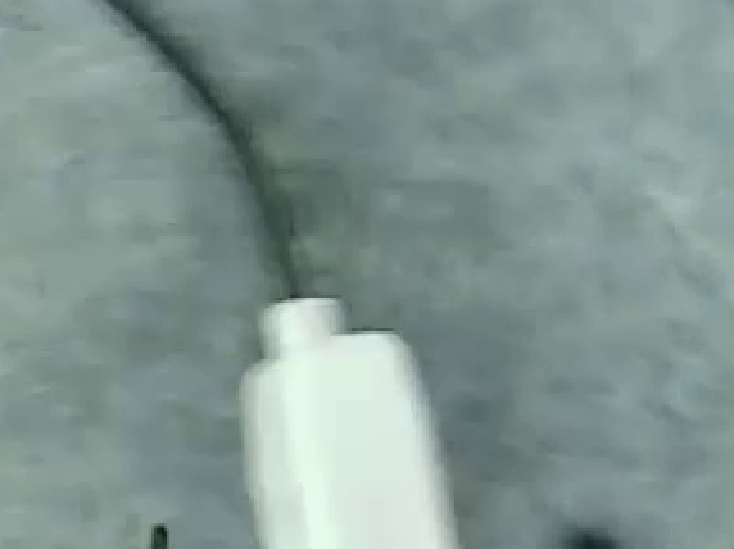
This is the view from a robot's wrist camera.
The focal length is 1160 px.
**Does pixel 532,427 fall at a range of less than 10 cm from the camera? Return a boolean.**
False

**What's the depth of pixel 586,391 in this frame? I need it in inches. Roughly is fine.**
8

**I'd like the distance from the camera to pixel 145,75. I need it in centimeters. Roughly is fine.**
20

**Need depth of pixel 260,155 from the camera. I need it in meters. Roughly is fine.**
0.20

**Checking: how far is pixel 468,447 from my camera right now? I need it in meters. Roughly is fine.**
0.20

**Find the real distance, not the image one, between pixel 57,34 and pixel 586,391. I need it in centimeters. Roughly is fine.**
11

